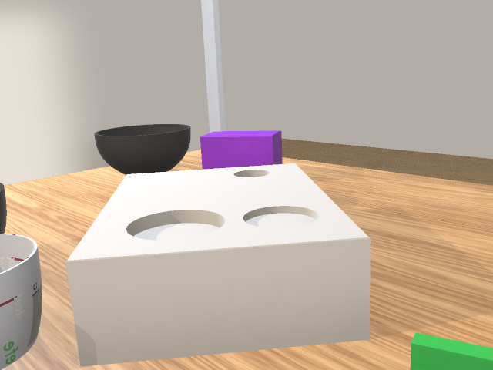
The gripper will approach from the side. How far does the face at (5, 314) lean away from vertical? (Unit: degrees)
4 deg
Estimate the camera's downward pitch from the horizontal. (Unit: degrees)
13 deg
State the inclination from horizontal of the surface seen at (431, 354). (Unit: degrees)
90 deg
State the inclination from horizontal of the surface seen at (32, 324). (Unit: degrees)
78 deg
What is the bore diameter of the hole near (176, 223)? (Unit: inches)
2 inches
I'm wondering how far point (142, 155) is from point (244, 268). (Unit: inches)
16 inches
